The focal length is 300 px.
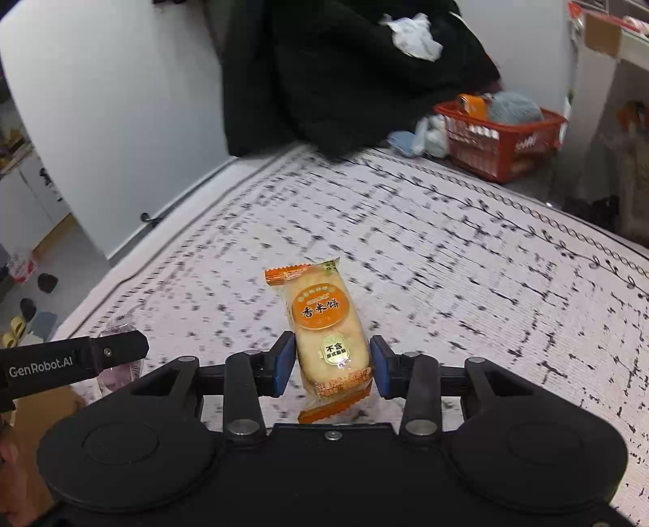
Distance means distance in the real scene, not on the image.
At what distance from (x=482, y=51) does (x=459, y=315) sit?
47.5cm

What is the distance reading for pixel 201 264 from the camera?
320mm

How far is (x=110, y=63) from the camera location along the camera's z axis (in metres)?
0.728

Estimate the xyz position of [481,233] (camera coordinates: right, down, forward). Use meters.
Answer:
(0.140, -0.031, 0.260)

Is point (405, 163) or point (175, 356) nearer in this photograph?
point (175, 356)

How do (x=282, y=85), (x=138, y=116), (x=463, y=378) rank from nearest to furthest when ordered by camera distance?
1. (x=463, y=378)
2. (x=282, y=85)
3. (x=138, y=116)

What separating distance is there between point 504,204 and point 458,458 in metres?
0.295

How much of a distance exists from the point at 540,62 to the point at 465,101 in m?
0.349

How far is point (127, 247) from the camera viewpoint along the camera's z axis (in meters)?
1.117

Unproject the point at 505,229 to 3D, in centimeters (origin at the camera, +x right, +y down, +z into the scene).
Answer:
(16.5, -3.6, 25.6)

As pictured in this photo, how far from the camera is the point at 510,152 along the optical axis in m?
0.293

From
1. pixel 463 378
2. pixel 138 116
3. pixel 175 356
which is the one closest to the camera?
pixel 463 378

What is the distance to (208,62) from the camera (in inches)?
41.59

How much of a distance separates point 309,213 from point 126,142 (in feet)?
3.681

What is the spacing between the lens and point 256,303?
0.876ft

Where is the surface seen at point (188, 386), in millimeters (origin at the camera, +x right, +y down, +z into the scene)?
(-40, 33, 72)

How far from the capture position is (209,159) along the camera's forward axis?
1.304 meters

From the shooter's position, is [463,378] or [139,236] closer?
[463,378]

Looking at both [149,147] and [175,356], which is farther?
[149,147]

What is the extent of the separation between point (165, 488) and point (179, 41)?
1.462 meters

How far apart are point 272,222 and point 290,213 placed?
0.023 metres

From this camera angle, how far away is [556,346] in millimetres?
170

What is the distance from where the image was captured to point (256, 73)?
1.105 ft
